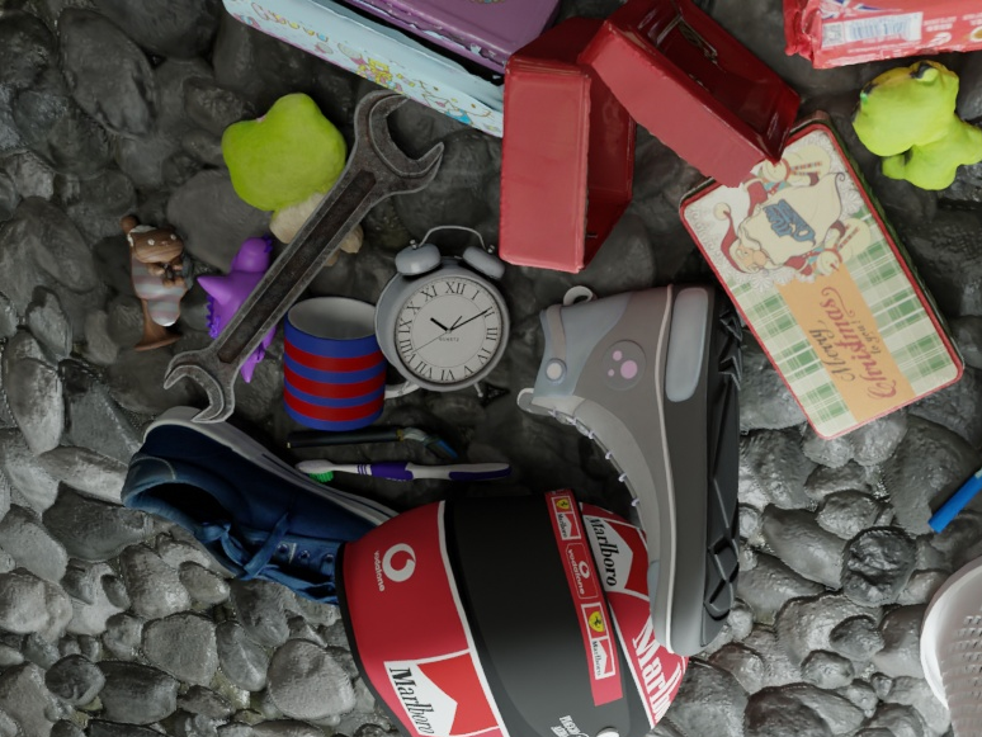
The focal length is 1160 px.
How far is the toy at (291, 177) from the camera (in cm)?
82.6
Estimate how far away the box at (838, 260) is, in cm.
78.6
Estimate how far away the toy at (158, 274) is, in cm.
89.1
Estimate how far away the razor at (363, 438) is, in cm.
93.8
